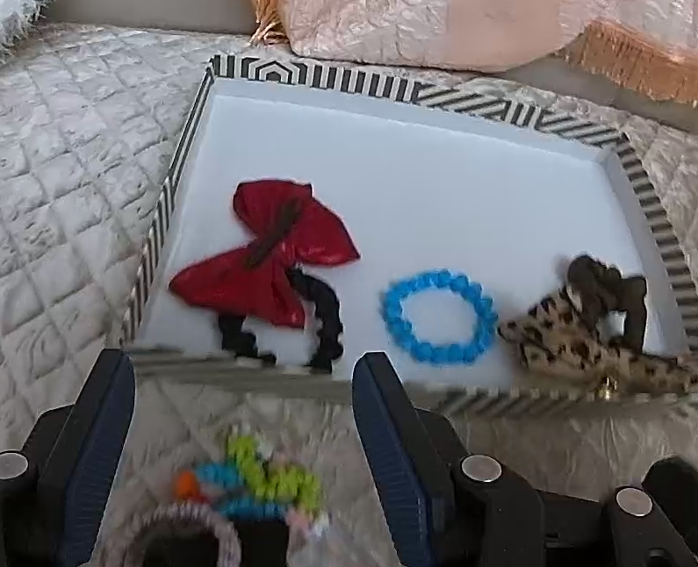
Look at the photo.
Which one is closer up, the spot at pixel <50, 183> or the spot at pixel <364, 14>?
The spot at pixel <50, 183>

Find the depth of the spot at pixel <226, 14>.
17.7 inches

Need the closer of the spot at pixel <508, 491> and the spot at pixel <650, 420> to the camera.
The spot at pixel <508, 491>

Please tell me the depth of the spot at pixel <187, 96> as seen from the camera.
14.5 inches

